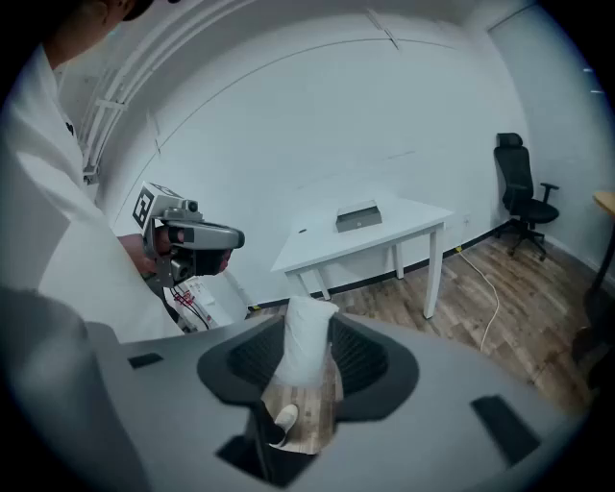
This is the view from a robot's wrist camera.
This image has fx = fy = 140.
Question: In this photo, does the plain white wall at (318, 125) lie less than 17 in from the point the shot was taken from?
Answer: no

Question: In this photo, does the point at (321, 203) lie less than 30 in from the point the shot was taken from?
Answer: no

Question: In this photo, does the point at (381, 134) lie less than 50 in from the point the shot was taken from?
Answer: yes

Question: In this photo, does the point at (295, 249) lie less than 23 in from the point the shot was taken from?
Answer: no

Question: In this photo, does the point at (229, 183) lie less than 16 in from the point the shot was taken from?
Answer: no

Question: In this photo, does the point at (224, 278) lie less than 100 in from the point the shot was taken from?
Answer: yes

